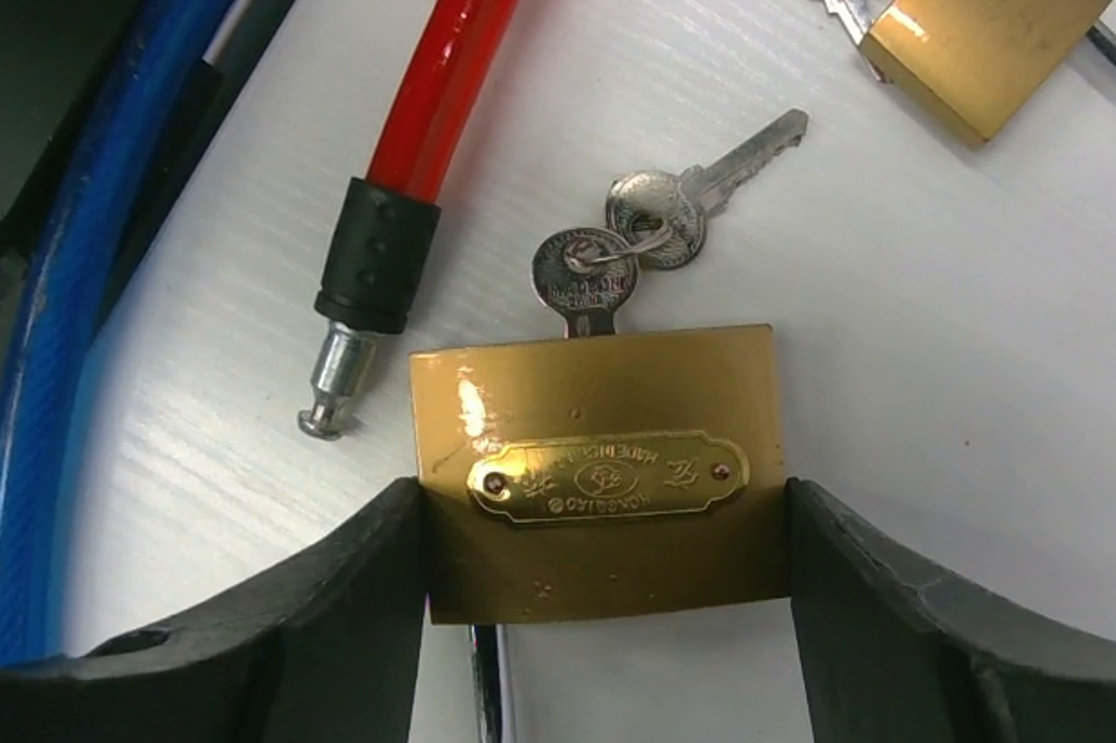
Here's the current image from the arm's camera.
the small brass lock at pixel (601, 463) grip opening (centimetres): 6
